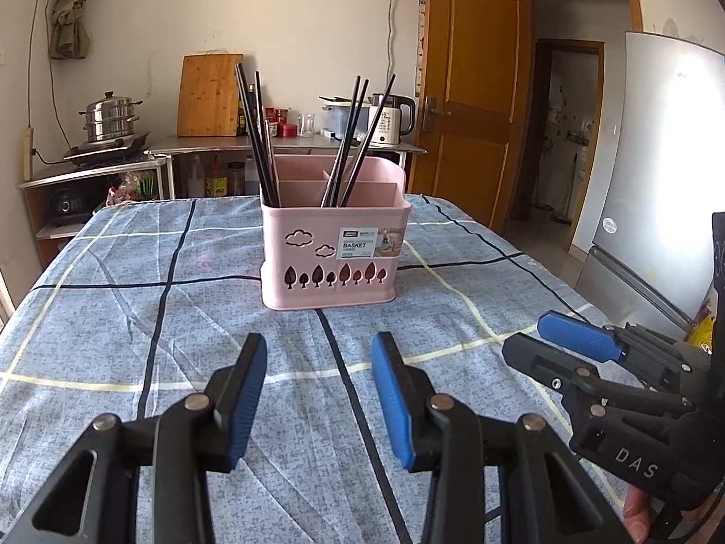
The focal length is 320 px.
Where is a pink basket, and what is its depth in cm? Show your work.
Pixel: (328, 256)
Edge pixels: (264, 232), (404, 234)
Size in the image = √((404 - 264)² + (234 - 232)²) = 140 px
Real size ≈ 13.8 cm
Depth = focal length × real size / size in the image = 320 × 13.8 / 140 = 31.5 cm
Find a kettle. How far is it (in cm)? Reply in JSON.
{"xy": [389, 130], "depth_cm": 127.6}
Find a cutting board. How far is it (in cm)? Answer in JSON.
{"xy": [208, 100], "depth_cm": 137.4}
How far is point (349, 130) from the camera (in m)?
0.29
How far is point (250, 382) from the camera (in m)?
0.09
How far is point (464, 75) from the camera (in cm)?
130.5
